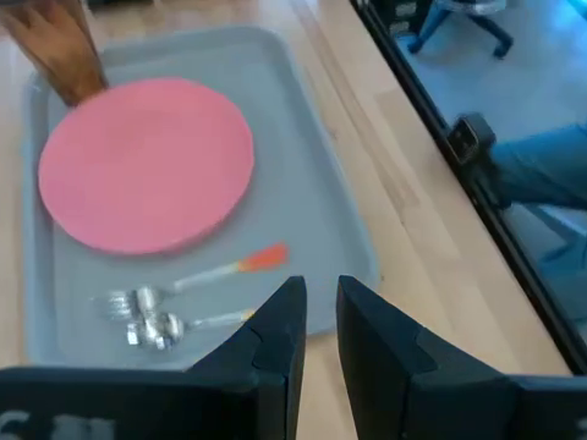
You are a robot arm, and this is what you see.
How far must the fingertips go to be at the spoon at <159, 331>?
326 millimetres

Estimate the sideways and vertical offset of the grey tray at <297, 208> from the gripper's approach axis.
5 millimetres right, 87 millimetres down

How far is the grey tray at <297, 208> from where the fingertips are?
362 millimetres

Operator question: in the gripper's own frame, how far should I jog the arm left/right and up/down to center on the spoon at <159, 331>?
135 millimetres left, 180 millimetres down

